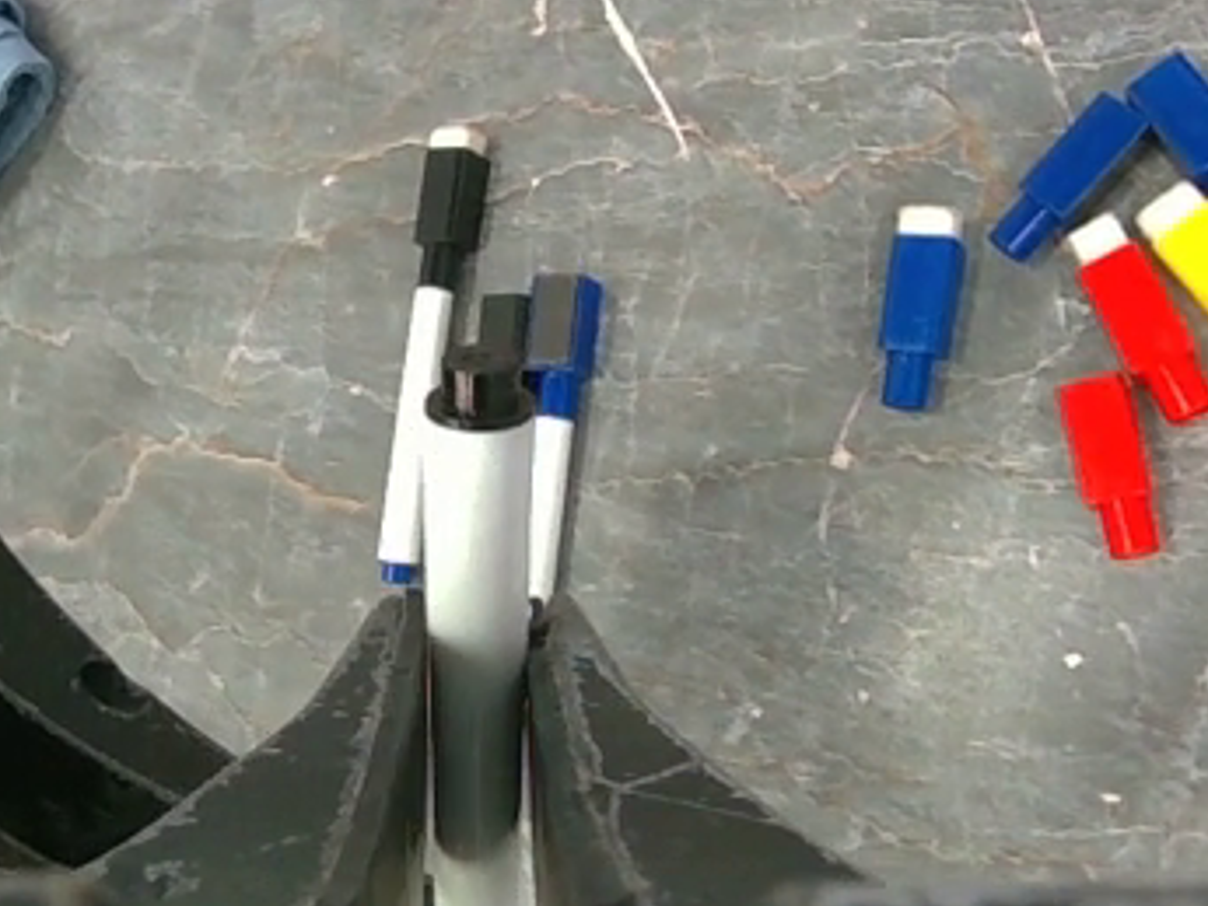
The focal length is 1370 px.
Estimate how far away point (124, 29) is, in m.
0.412
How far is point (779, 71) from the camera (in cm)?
30.4
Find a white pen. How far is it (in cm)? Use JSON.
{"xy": [449, 211], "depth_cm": 32.9}
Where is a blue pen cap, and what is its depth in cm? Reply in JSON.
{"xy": [926, 253], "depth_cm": 27.0}
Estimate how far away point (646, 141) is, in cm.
31.9
